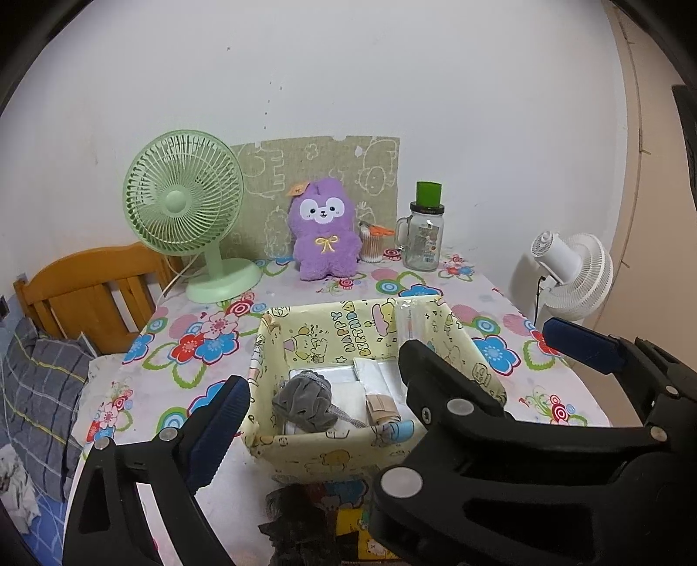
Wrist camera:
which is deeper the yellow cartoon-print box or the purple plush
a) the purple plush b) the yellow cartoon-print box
a
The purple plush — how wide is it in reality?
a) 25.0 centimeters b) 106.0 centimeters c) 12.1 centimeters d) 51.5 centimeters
c
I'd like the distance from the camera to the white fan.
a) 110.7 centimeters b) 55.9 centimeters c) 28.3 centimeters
b
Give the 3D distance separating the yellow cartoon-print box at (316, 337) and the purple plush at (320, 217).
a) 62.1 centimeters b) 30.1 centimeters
b
